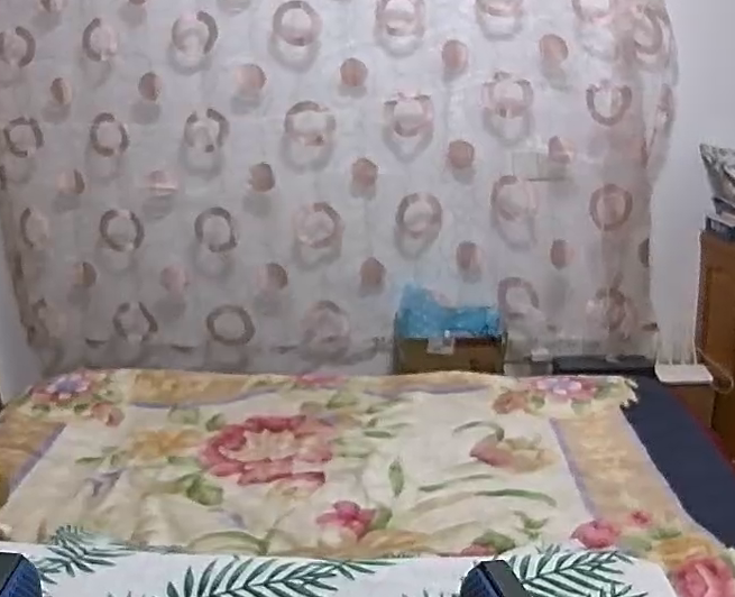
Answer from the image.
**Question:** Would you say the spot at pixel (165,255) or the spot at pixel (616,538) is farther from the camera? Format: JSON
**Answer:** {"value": "spot at pixel (165,255)"}

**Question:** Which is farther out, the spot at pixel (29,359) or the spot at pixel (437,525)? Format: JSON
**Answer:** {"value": "spot at pixel (29,359)"}

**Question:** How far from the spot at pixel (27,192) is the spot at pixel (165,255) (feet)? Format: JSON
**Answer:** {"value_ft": 1.8}

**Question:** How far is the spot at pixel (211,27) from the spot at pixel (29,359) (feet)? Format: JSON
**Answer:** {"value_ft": 4.4}

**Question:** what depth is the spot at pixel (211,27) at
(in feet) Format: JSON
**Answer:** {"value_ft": 6.7}

